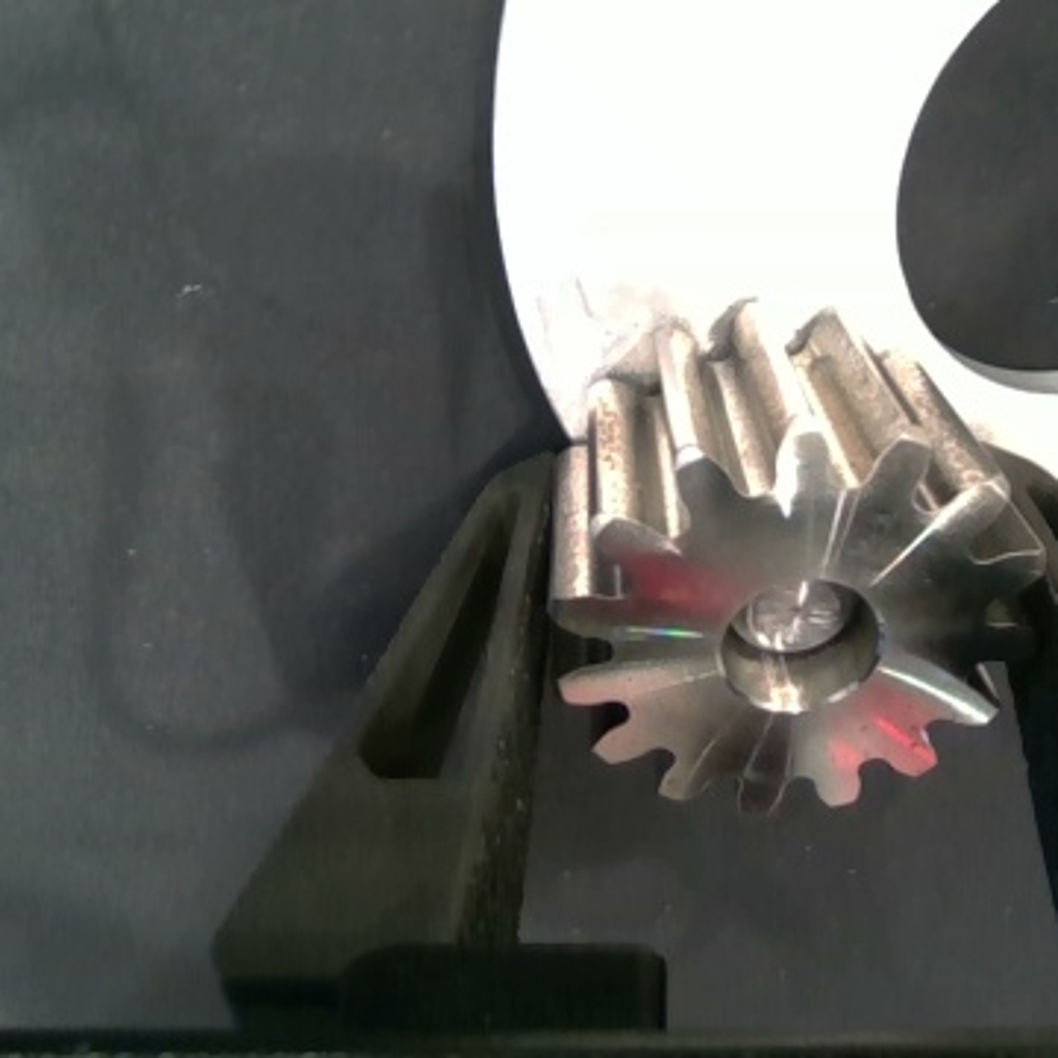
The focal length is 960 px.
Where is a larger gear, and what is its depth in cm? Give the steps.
Pixel: (794, 559)
Edges: (557, 546), (1039, 575)
Apparent span = √((1039 - 557)² + (575 - 546)²) = 483 px
Actual span ≈ 4.8 cm
Distance from the camera = focal length · actual span / apparent span = 960 · 4.8 / 483 = 9.5 cm
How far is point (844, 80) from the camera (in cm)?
9.8
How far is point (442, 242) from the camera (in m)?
0.107
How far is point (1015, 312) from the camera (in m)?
0.122
